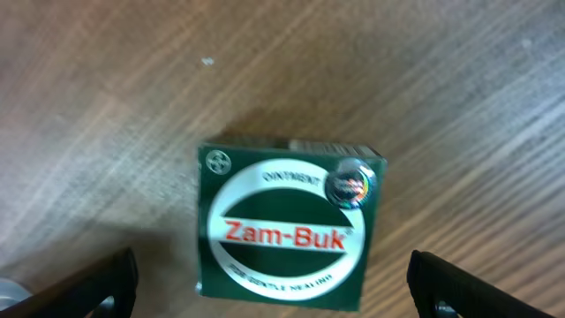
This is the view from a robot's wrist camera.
1. Determine the displacement, expressed in the gripper frame, that brings the fingertips to the green box at (289, 197).
right by 0.003 metres, up by 0.017 metres and forward by 0.014 metres
